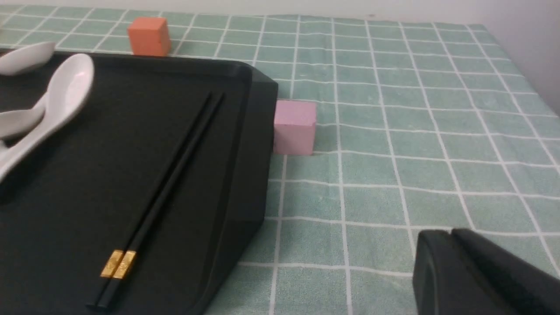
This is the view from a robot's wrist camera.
Q1. The spot at pixel (101, 122) is how far from the camera in cm? Digits only.
A1. 36.8

Q2. Tell me the distance from the camera to the spot at pixel (430, 121). (Unit: cm) Digits only.
A2. 39.5

Q3. depth of the spot at pixel (507, 183)
(Unit: cm) Digits only.
A3. 33.2

Q4. Tell me whether the spot at pixel (90, 113) is closer to the camera than the spot at pixel (290, 19).
A4. yes

